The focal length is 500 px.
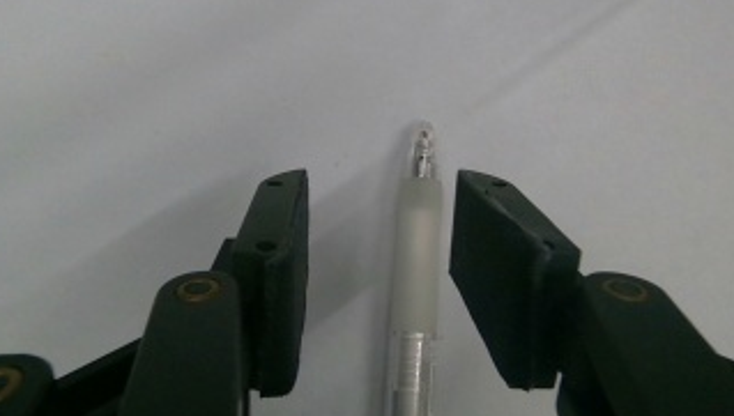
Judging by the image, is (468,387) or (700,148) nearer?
(468,387)

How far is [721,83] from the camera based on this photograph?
166 mm

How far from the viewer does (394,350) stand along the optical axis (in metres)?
0.13

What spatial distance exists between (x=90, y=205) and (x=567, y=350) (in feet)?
0.37

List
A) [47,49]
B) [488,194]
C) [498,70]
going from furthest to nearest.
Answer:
1. [498,70]
2. [47,49]
3. [488,194]

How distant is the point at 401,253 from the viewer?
5.29 inches

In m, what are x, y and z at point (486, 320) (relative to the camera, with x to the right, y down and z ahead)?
(0.022, 0.021, 0.094)

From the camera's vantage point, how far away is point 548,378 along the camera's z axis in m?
0.08

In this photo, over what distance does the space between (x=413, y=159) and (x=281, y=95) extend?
0.04 meters

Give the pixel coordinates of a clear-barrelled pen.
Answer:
(419, 276)

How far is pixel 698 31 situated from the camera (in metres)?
0.17

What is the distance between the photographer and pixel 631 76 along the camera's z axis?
0.524ft

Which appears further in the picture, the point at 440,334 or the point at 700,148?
the point at 700,148

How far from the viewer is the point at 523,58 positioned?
0.15m

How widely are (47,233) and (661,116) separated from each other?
18.1 centimetres

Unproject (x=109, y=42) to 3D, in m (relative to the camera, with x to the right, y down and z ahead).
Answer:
(-0.069, -0.044, 0.130)

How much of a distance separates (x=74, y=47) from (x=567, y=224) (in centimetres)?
14.5

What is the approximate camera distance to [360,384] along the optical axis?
0.429 ft
